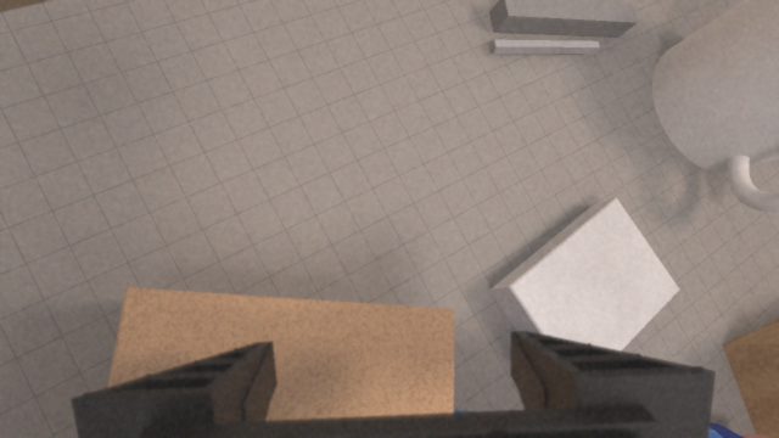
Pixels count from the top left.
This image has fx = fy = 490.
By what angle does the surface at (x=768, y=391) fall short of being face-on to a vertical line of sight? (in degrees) 90 degrees
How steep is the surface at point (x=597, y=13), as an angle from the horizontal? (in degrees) 2 degrees
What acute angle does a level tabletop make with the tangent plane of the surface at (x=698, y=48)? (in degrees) 89 degrees
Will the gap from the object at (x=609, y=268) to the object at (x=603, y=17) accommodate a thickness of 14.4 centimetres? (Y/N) N
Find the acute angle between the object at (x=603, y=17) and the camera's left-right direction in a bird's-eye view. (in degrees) 10 degrees
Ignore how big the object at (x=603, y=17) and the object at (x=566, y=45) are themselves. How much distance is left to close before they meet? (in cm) 0.5 centimetres
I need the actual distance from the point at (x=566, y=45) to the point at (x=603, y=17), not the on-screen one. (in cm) 2.7 centimetres
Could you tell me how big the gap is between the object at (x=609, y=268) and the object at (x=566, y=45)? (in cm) 8.7 centimetres
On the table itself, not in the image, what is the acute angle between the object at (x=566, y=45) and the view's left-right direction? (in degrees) 11 degrees
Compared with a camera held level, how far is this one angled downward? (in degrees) 68 degrees
